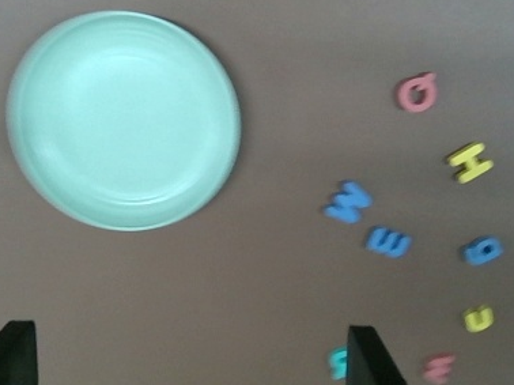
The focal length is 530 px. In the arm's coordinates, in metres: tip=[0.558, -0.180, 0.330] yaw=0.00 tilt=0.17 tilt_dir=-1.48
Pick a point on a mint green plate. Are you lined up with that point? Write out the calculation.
Mint green plate: at (123, 112)
Going straight down, the gripper lands at: (208, 127)
Gap right in the image: about -0.077 m
Gap up in the image: about 0.015 m
Image right, in the arm's axes = (cos(yaw), sin(yaw)) = (cos(0.00), sin(0.00)) = (1.000, 0.000)
Image up, in the arm's axes = (-sin(yaw), cos(yaw)) = (0.000, 1.000)
Move = gap right * image right + gap up * image up = -0.077 * (1.000, 0.000) + 0.015 * (0.000, 1.000) = (-0.077, 0.015) m
New position = tip + move = (0.558, -0.180) + (-0.077, 0.015) = (0.481, -0.165) m
Distance to move = sqrt((-0.077)^2 + 0.015^2) = 0.078 m
Lined up (within 0.02 m)? 0.078 >= 0.02, so no
